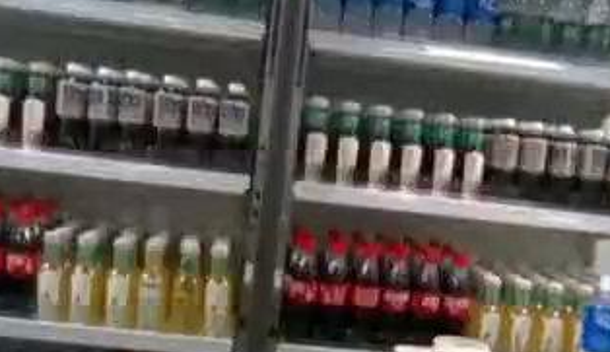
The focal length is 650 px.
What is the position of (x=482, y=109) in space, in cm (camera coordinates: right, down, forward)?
(47.7, -17.4, 176.0)

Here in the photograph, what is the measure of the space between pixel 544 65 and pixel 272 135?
0.661 m

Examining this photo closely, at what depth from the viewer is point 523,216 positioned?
146.5 cm

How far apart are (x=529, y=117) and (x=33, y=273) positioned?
4.328 ft

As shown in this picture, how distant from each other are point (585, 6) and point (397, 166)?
0.591 metres

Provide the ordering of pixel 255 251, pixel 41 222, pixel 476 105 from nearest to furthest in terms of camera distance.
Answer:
pixel 255 251 → pixel 41 222 → pixel 476 105

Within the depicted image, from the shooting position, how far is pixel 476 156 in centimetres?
149.2

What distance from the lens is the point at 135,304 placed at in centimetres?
138.0

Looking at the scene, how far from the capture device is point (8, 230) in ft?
4.510

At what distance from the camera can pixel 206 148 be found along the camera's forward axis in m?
1.465

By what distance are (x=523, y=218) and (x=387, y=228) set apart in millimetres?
377

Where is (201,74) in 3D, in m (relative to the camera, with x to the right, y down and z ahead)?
(-0.273, -0.260, 1.714)

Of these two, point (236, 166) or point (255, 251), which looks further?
point (236, 166)

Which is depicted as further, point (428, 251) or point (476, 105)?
point (476, 105)

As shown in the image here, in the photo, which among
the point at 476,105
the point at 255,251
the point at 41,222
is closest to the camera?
the point at 255,251

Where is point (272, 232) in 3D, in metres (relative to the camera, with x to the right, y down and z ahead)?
(-0.066, 0.116, 1.303)

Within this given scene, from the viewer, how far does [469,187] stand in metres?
1.492

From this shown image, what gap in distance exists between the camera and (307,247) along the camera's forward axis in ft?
4.739

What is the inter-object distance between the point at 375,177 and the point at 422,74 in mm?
314

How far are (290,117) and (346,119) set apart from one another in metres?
0.208

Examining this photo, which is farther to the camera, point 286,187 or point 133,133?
point 133,133

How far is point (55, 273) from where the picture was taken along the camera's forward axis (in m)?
1.365

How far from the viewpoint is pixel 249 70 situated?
1.731 meters
